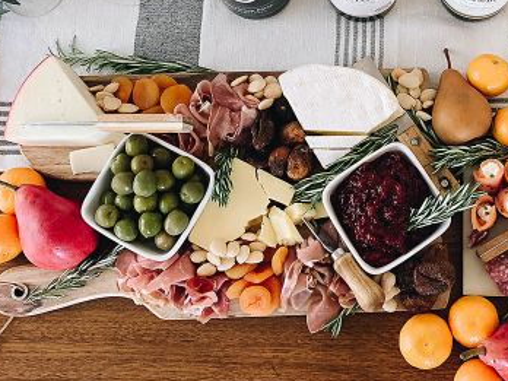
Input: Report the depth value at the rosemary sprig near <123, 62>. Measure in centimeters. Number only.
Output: 89.2
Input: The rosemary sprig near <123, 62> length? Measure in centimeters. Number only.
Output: 15.0
